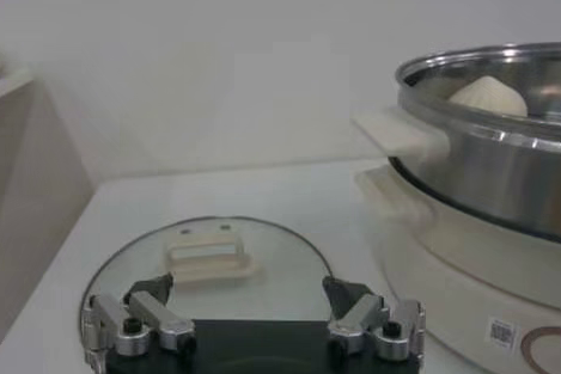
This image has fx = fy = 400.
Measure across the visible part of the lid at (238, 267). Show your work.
True size ≈ 27.3 cm
Edges: (103, 265), (330, 269)
Size in pixels = √((330 − 103)² + (269 − 265)²) = 227 px
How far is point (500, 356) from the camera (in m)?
0.302
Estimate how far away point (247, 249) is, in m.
0.497
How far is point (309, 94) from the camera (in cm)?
65.0
